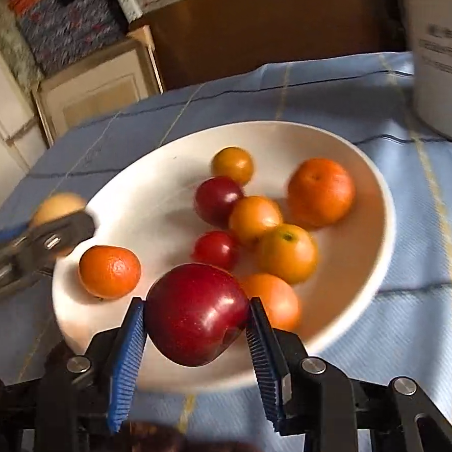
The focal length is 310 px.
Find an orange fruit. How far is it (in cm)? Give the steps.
Pixel: (108, 271)
Endpoints: (78, 272), (141, 272)
Span in the image = 141 - 78 = 63 px
Real span ≈ 4.5 cm
Distance from the camera = focal length · real span / span in the image = 310 · 4.5 / 63 = 22.1 cm
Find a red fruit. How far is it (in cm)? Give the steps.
Pixel: (196, 308)
Endpoints: (155, 345), (234, 279)
Span in the image = √((234 - 155)² + (345 - 279)²) = 103 px
Real span ≈ 3.9 cm
Distance from the camera = focal length · real span / span in the image = 310 · 3.9 / 103 = 11.7 cm
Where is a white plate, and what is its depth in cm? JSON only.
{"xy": [143, 211], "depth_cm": 29.9}
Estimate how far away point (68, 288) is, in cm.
22.6
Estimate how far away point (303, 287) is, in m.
0.18
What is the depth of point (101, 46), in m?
1.14
